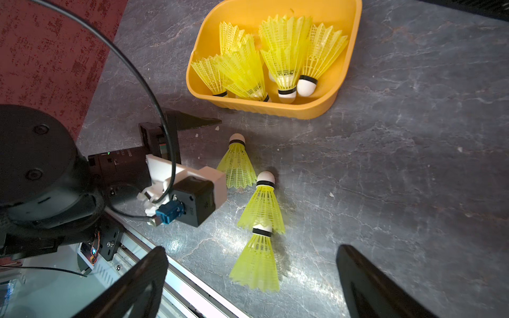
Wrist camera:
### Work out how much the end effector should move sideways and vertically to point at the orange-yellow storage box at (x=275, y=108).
2.9cm right, 3.7cm up

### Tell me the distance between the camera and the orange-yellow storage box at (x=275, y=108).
22.5cm

